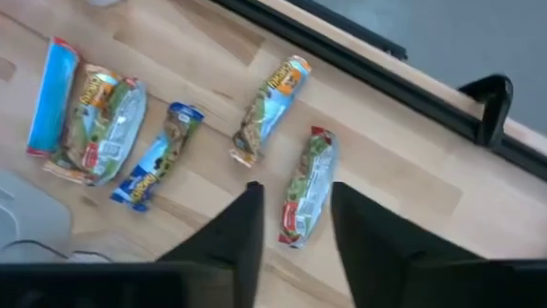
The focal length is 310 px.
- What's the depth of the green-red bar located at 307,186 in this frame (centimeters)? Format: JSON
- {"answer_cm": 32.7}
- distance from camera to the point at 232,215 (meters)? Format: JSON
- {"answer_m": 0.079}
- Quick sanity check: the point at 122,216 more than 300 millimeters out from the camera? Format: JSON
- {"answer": true}
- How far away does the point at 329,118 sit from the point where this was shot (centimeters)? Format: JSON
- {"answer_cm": 35.0}
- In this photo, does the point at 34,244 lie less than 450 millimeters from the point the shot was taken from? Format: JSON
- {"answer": true}
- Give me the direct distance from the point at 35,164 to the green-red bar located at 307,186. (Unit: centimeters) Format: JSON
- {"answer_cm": 31.9}
